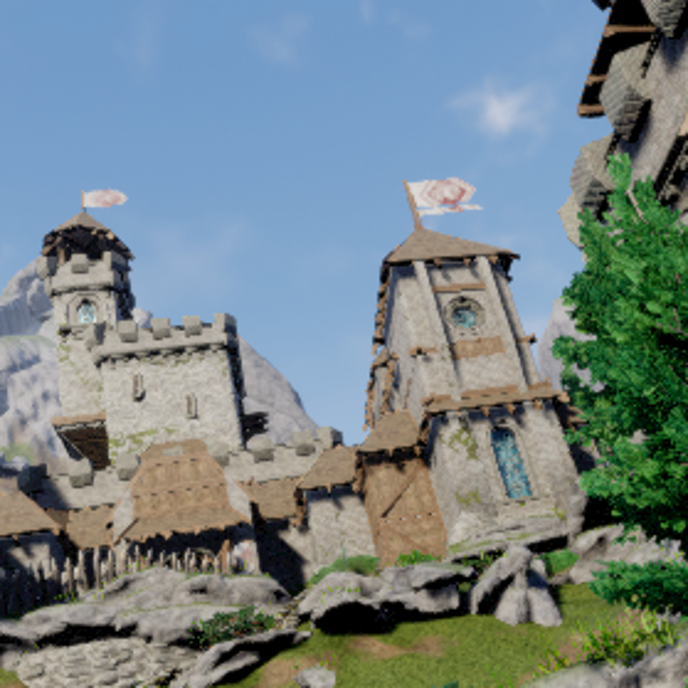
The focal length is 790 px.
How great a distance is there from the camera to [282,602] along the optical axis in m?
30.2

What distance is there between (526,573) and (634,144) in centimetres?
1309

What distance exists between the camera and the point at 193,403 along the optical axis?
6676cm

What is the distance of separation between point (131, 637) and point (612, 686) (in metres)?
21.9

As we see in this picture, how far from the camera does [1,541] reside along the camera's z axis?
3872 centimetres

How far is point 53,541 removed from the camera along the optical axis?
3946 cm

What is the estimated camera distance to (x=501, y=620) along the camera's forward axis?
22.9 meters

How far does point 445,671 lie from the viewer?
19.8 metres

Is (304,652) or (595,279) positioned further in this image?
(304,652)

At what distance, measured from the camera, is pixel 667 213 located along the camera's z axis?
7.44 metres

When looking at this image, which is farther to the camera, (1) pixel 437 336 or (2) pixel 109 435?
(2) pixel 109 435

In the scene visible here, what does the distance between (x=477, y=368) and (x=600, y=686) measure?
28399 mm

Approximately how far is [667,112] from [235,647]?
18234mm

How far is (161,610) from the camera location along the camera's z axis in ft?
92.8

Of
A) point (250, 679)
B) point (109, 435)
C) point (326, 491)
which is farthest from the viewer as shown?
point (109, 435)

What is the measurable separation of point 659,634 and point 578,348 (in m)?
8.09

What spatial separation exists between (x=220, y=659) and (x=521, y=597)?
902 centimetres

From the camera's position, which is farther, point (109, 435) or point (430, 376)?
point (109, 435)

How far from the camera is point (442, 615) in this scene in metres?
23.5

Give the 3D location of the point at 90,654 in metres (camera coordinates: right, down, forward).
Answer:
(-8.62, 10.73, 27.29)

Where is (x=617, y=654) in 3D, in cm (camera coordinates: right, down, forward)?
(415, 471, 1095)

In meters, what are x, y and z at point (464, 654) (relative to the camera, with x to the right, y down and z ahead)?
(3.34, 8.72, 20.83)

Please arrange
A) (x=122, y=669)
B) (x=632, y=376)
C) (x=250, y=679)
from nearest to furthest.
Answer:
(x=632, y=376) → (x=250, y=679) → (x=122, y=669)
